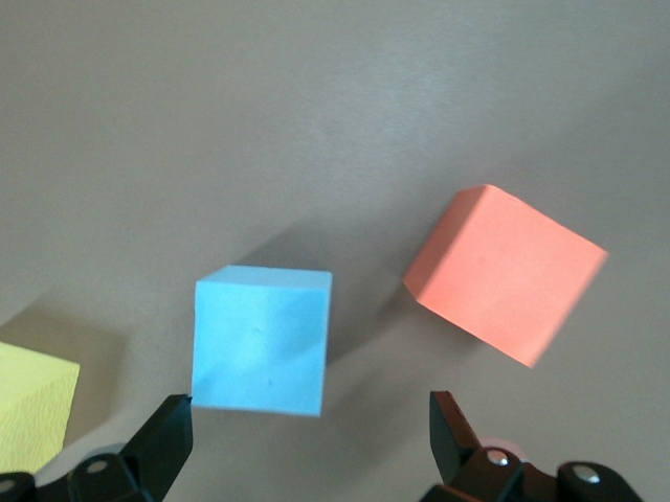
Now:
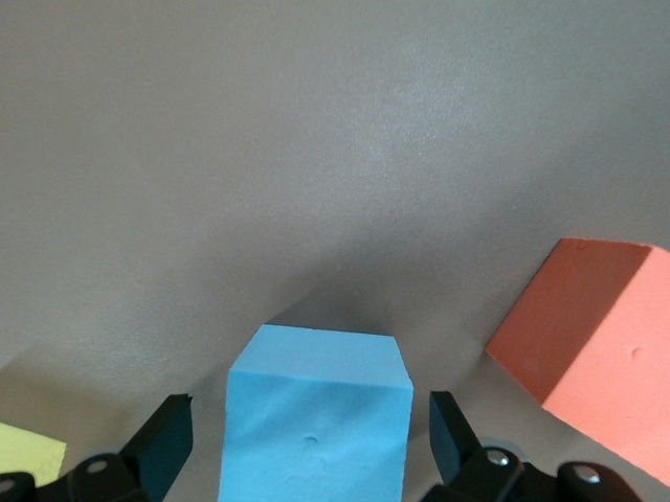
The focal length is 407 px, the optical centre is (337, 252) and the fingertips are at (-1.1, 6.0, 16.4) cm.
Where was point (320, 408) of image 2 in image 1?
[262, 307]
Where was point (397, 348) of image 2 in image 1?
[331, 278]
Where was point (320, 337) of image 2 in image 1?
[271, 271]
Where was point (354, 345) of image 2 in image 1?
[298, 276]
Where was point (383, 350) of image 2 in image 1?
[317, 276]
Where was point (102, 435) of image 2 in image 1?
[107, 357]
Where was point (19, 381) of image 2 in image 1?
[41, 316]
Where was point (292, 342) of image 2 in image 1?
[249, 273]
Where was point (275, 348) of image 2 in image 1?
[234, 274]
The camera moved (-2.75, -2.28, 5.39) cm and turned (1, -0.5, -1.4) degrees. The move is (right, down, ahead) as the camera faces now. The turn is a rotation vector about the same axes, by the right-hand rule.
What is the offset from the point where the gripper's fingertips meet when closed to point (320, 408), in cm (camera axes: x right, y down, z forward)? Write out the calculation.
In image 1: (262, 307)
Lens distortion: small
Corrected for the turn = (262, 307) rotated by (-1, 0.5, 1.4) degrees = (264, 312)
Shift in y = 312 - 408 = -96 px
Pixels from centre = 312 - 252 = 60 px
Depth = (focal length * move down - pixels from centre * move ahead) / shift = (407 * (-2.28) - 60 * 5.39) / (-96) = (-927.96 - 323.4) / (-96) = -1251.36 / (-96) = 13.0 cm
Right of the camera = (x - centre x) * depth / focal length = (320 - 337) * 13.0 / 407 = -0.5 cm
Down from the camera = (y - centre y) * depth / focal length = (408 - 252) * 13.0 / 407 = 5.0 cm
Offset = (right, down, depth) - fingertips = (-0.5, 5.0, 13.0) - (-1.1, 6.0, 16.4) = (0.6, -1.0, -3.4) cm
Between the fingers? maybe
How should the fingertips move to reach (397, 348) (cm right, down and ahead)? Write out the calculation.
In image 1: (331, 278)
Lens distortion: small
Corrected for the turn = (331, 278) rotated by (-1, 0.5, 1.4) degrees = (334, 285)
Shift in x = 334 - 397 = -63 px
Pixels from centre = 334 - 337 = -3 px
Depth = (focal length * move right - pixels from centre * move ahead) / shift = (407 * (-2.75) - (-3) * 5.39) / (-63) = (-1119.25 - (-16.17)) / (-63) = -1103.08 / (-63) = 17.5 cm
Right of the camera = (x - centre x) * depth / focal length = (397 - 337) * 17.5 / 407 = 2.6 cm
Down from the camera = (y - centre y) * depth / focal length = (348 - 252) * 17.5 / 407 = 4.1 cm
Offset = (right, down, depth) - fingertips = (2.6, 4.1, 17.5) - (-1.1, 6.0, 16.4) = (3.7, -1.9, 1.1) cm
Between the fingers? maybe
